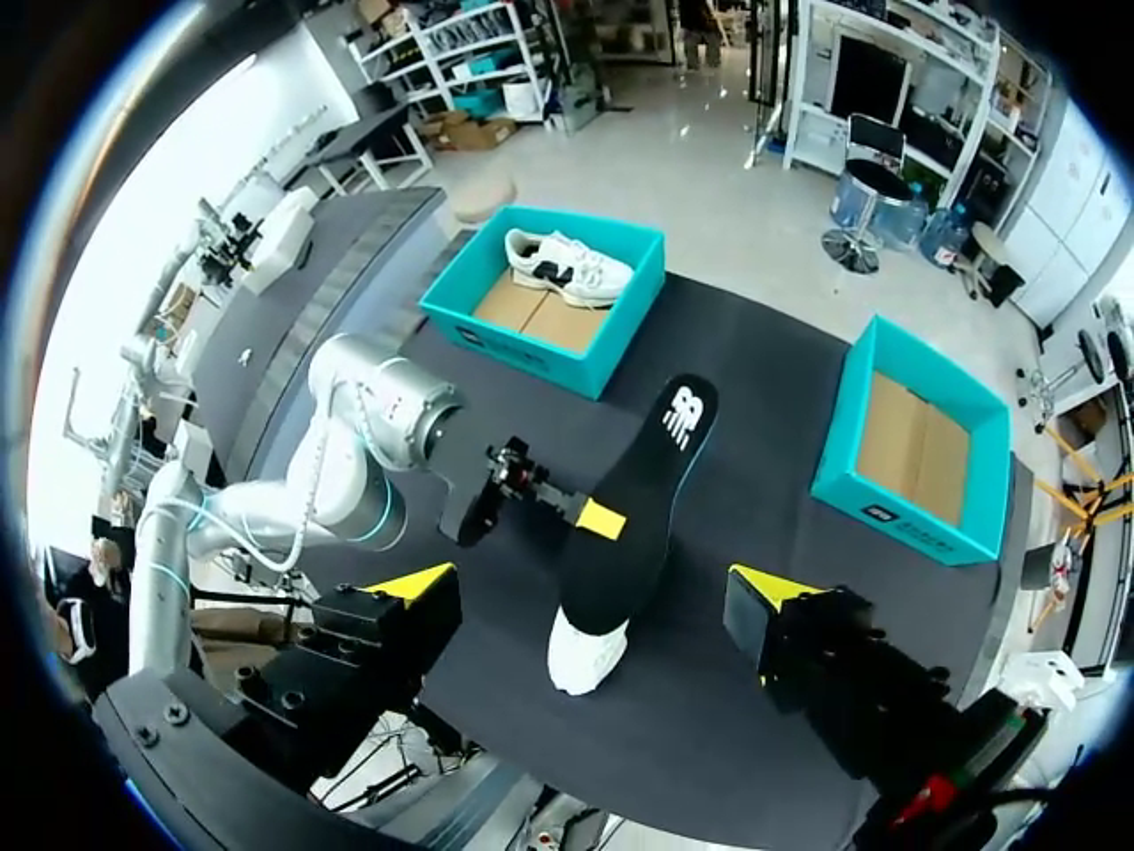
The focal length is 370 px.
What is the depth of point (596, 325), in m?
0.694
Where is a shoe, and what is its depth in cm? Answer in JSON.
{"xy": [557, 265], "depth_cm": 66.2}
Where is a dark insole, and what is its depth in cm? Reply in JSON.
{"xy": [612, 575], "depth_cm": 30.6}
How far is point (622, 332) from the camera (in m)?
0.609
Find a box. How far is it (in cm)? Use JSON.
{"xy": [915, 461], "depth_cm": 50.1}
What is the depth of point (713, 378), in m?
0.624
